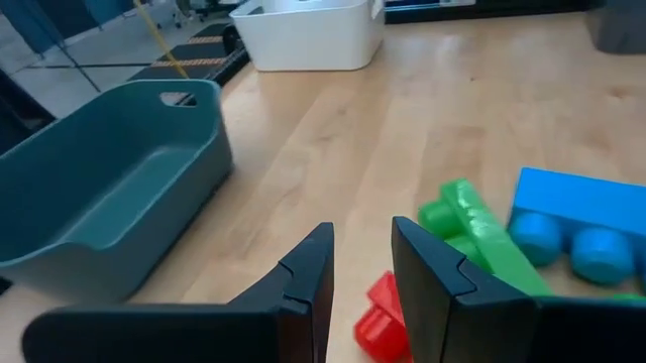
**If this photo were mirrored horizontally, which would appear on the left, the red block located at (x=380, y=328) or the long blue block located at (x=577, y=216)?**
The long blue block

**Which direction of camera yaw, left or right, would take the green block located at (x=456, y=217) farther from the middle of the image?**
Left

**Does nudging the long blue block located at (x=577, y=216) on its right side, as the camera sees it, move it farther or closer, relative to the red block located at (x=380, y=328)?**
Closer

